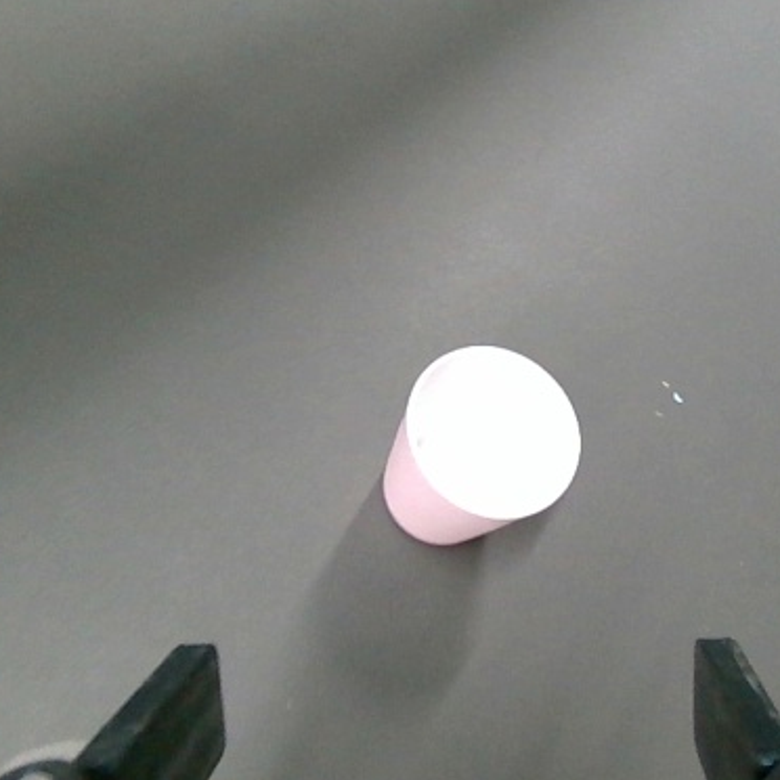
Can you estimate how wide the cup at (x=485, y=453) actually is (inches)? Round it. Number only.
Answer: 3
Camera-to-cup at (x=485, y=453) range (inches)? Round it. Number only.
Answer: 13
